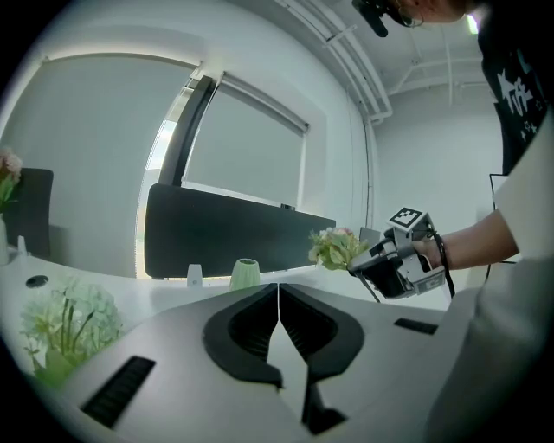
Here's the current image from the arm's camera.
which nearer the point at 351,122 vs the point at 254,199 = the point at 254,199
which nearer the point at 226,130 vs the point at 366,275 = the point at 366,275
which nearer the point at 397,236 vs the point at 351,116 = the point at 397,236
the point at 295,163 distance to camera = 859 mm
true distance the point at 295,163 to the point at 351,116 = 1079 mm
